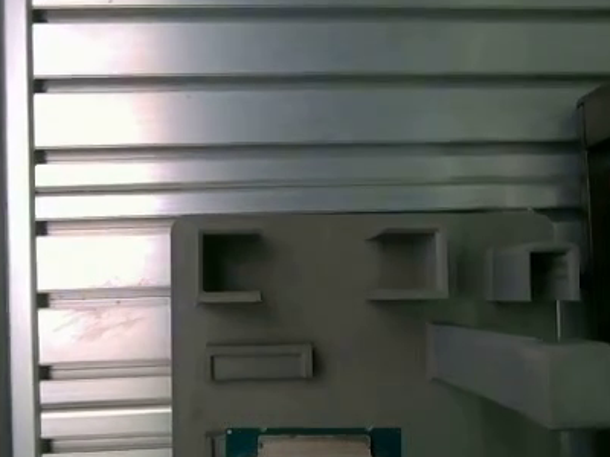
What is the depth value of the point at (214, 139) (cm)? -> 34.3
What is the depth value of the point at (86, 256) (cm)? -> 32.9
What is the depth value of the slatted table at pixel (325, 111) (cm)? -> 35.2
